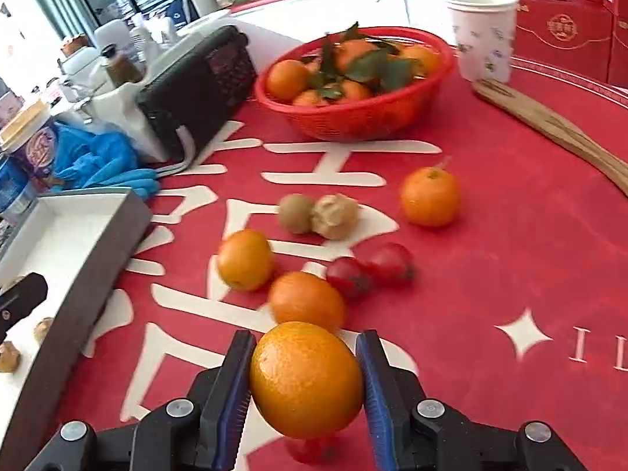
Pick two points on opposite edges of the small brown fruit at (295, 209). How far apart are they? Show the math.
True size: about 2.7 cm
Edges: (293, 235), (297, 193)
Size in pixels = sqrt((297 - 293)^2 + (235 - 193)^2) = 42 px
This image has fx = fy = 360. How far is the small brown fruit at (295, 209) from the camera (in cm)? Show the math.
Depth = focal length * true size / size in pixels = 360 * 2.7 / 42 = 23.1 cm
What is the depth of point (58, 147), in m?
0.348
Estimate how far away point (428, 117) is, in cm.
27.8
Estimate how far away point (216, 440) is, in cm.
6.7
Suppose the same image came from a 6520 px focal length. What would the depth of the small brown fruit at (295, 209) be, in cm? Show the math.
Depth = focal length * true size / size in pixels = 6520 * 2.7 / 42 = 419.1 cm
